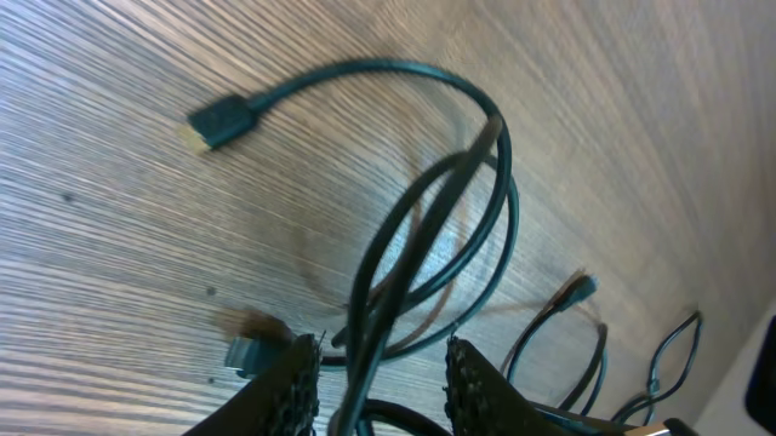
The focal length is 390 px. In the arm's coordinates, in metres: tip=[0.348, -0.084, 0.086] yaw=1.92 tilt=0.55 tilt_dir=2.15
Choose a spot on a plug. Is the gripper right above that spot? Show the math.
Plug: pixel (222, 121)
Going straight down, the gripper lands at: (271, 230)
Offset right in the image ≈ -0.017 m
Offset up in the image ≈ 0.050 m
Image right, in the arm's axes = (cos(yaw), sin(yaw)) = (cos(1.92), sin(1.92)) = (-0.342, 0.940)
Image up, in the arm's axes = (-sin(yaw), cos(yaw)) = (-0.940, -0.342)
Move = offset right · image right + offset up · image up = -0.017 · (-0.342, 0.940) + 0.050 · (-0.940, -0.342) = (-0.041, -0.033) m
New position = tip + move = (0.348, -0.084) + (-0.041, -0.033) = (0.307, -0.117) m
Length of the move = √((-0.041)² + (-0.033)²) = 0.053 m
Lined up (within 0.02 m)? 0.053 ≥ 0.02, so no
